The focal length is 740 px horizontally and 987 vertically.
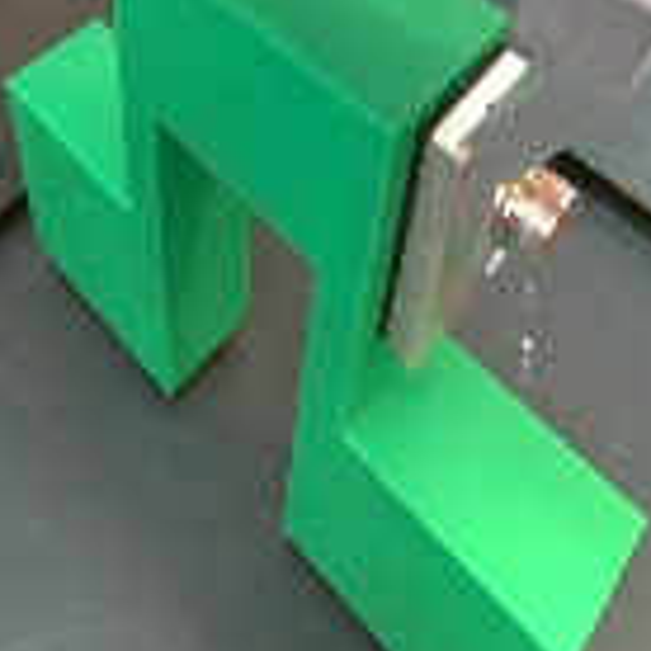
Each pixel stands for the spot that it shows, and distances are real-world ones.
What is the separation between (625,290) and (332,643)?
0.424ft

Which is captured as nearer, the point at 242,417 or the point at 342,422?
the point at 342,422

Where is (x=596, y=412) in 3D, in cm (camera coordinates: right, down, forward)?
(7.5, 1.8, 21.6)

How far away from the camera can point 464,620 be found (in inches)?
6.01

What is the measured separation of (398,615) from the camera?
171 mm

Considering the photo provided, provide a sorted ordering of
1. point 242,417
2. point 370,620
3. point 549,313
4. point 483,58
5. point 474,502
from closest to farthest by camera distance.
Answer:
point 483,58
point 474,502
point 370,620
point 242,417
point 549,313

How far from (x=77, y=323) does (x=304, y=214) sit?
105mm

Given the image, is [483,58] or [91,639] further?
[91,639]

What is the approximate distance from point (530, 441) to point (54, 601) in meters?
0.113

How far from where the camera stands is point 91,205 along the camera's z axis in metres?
0.191

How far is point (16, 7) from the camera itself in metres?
0.221

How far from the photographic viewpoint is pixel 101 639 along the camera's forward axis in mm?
168

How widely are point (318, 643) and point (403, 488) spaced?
0.139 ft

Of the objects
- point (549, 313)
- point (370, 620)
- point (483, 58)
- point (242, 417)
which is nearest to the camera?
point (483, 58)

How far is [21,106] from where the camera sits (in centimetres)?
19.5

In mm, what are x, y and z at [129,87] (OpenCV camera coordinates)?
(-42, -38, 155)

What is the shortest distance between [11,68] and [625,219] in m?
0.201

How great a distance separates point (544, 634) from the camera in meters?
0.140

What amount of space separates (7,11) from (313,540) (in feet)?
0.500

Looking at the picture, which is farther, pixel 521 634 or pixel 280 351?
pixel 280 351

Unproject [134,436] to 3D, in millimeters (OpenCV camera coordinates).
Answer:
(-52, 22, 195)

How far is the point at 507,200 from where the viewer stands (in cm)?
11.6

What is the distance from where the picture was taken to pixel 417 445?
157 mm
